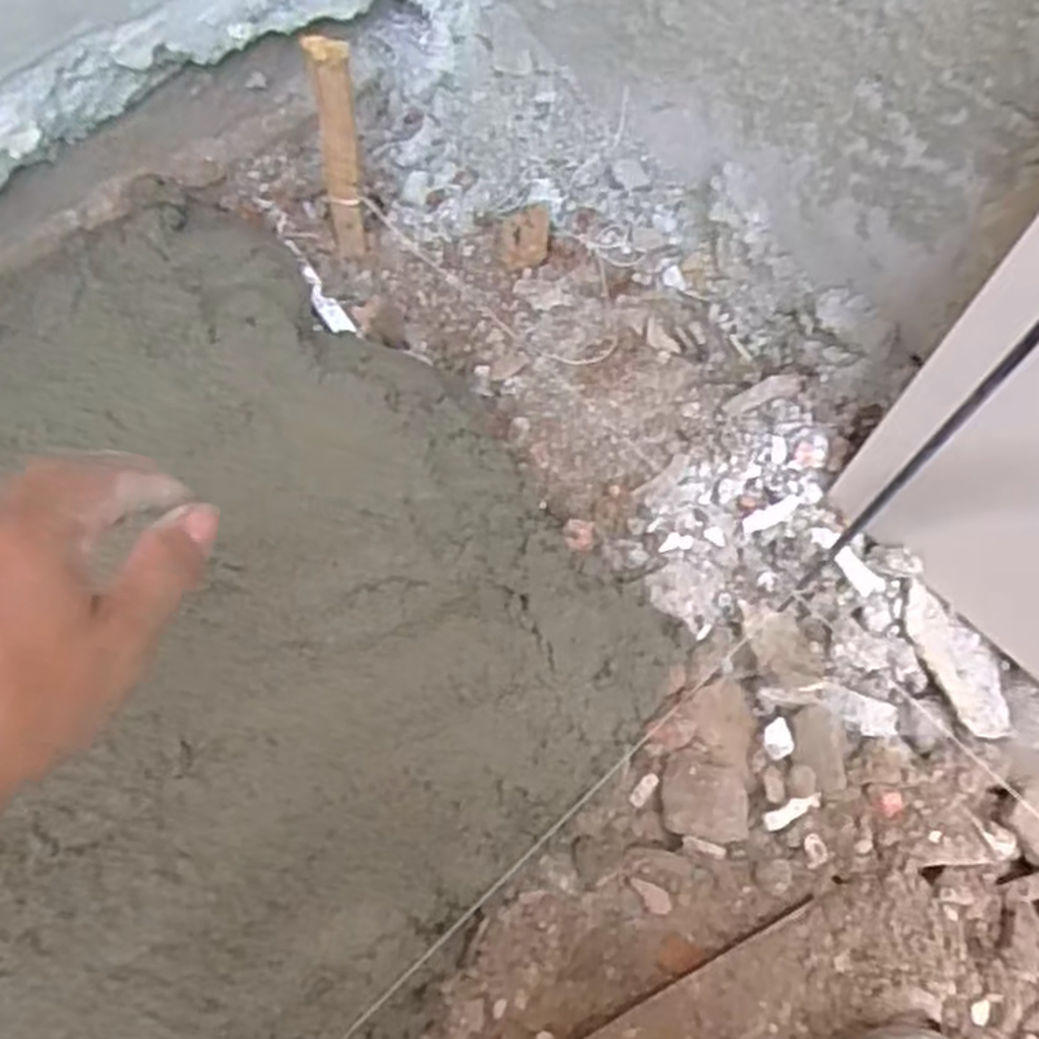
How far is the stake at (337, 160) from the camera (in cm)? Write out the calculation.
Edges: (321, 35), (361, 258)
Actual size ≈ 18.1 cm
Size in pixels = sqrt((361 - 321)^2 + (258 - 35)^2) = 227 px
Focal length ≈ 910 px
Depth = focal length * actual size / size in pixels = 910 * 18.1 / 227 = 72.6 cm
